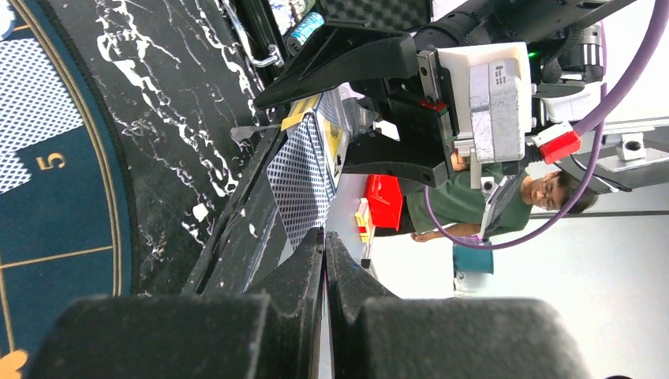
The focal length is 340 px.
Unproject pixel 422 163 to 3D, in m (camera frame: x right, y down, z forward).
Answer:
(0.067, -0.021, 0.244)

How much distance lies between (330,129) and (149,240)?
0.205m

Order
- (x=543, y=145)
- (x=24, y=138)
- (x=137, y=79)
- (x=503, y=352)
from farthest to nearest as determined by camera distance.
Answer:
1. (x=137, y=79)
2. (x=24, y=138)
3. (x=543, y=145)
4. (x=503, y=352)

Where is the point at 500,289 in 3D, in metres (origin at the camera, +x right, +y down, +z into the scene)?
(1.404, 0.786, 2.758)

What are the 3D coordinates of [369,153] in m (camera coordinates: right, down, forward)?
(0.033, -0.031, 0.272)

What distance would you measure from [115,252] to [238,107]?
0.249 metres

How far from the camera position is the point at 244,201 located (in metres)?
0.466

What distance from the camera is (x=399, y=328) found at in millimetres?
32

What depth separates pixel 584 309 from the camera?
2.542 m

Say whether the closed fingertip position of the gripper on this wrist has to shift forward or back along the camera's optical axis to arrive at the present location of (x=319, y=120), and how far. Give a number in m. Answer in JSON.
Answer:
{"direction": "forward", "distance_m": 0.065}

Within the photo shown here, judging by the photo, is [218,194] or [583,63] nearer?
[583,63]

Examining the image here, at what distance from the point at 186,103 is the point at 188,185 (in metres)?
0.090

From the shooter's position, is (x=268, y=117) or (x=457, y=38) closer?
(x=457, y=38)

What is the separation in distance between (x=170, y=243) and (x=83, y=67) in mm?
171

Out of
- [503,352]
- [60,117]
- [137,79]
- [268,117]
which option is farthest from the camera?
[268,117]

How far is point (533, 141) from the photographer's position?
0.592 ft

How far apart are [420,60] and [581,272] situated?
127.91 inches

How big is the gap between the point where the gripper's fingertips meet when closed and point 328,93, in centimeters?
12.5

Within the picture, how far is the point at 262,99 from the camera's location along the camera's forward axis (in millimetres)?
245

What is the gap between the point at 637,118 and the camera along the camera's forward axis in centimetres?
74.2

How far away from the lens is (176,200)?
13.79 inches

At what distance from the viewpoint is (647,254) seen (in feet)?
8.715

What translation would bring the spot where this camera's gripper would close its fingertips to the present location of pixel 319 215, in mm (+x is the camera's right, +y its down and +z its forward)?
(-3, -4, 56)

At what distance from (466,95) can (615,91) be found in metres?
0.073

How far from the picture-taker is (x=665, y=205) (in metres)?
2.838

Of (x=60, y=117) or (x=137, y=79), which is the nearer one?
(x=60, y=117)

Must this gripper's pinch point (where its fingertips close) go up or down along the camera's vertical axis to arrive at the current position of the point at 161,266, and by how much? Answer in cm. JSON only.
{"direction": "down", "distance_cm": 5.4}
